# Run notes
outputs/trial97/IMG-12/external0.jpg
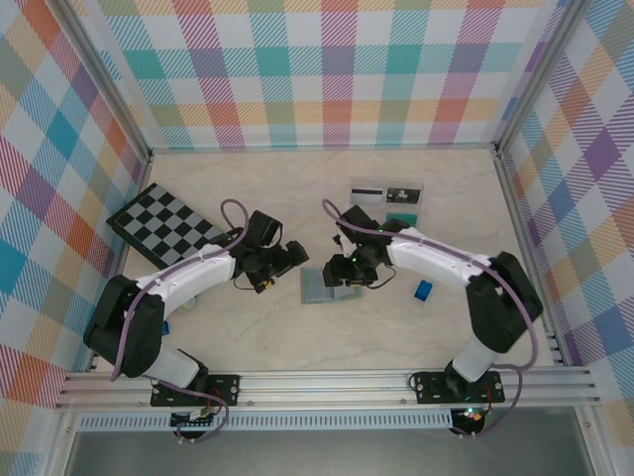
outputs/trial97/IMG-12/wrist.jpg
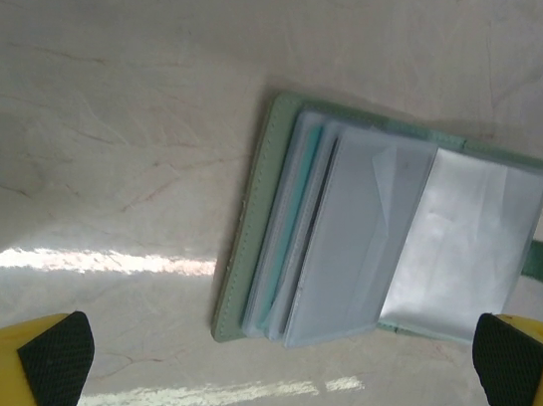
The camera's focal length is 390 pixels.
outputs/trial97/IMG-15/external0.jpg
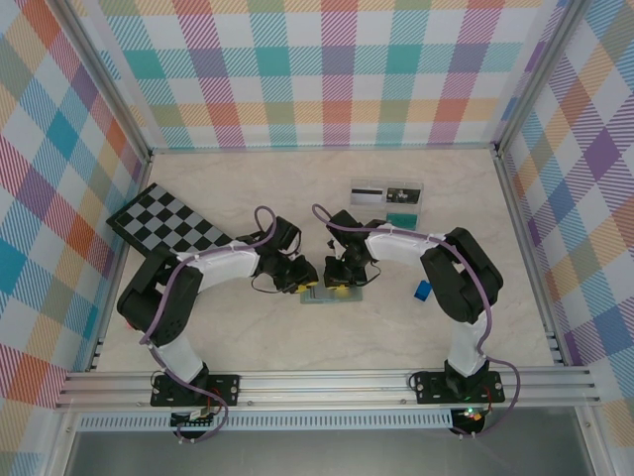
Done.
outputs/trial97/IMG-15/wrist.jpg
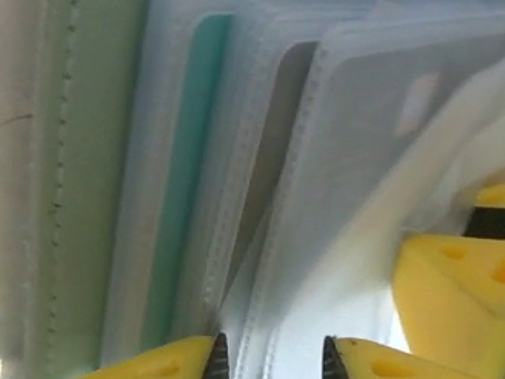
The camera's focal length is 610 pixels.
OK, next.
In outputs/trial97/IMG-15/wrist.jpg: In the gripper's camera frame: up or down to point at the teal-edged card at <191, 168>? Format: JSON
{"result": "up"}
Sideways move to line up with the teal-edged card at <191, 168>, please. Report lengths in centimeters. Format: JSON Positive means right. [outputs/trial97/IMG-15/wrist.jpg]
{"right_cm": -1.1}
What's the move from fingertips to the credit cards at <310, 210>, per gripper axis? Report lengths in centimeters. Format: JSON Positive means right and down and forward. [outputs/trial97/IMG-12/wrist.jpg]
{"right_cm": 1.1, "down_cm": 0.0, "forward_cm": 6.0}
